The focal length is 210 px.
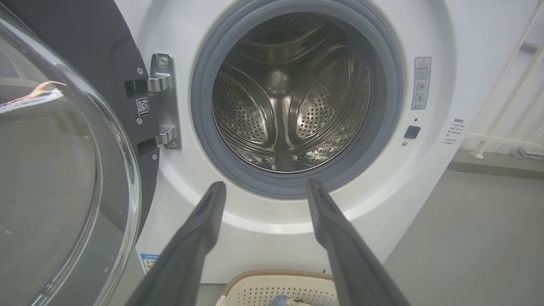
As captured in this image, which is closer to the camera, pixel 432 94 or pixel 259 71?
pixel 432 94

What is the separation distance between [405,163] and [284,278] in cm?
33.9

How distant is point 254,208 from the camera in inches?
16.37

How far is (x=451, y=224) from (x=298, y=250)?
2.528 ft

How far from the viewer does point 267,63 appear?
595 mm

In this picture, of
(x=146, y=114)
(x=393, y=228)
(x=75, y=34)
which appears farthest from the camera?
(x=393, y=228)

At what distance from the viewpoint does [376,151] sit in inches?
14.58

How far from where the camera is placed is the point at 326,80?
2.085ft

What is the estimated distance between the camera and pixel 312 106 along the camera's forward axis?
68.2 cm

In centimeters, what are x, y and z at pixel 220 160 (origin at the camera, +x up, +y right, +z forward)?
(-2.2, -8.6, 35.7)

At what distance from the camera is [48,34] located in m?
0.139

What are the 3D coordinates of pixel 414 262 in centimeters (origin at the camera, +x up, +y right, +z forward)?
(-36.8, 45.8, 64.1)

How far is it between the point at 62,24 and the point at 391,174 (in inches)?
19.25

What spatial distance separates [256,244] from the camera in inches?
17.22

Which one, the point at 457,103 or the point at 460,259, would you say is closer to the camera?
the point at 457,103

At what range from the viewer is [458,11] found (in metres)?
0.256

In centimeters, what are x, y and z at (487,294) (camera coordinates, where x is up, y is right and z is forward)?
(-44.1, 64.8, 56.3)

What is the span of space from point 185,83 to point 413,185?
1.449ft

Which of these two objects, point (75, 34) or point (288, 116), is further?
point (288, 116)

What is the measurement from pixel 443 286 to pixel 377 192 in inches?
18.23

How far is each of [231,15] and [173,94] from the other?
132mm

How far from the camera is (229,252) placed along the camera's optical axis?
17.45 inches

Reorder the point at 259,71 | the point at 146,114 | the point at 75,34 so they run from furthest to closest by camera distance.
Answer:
the point at 259,71
the point at 146,114
the point at 75,34
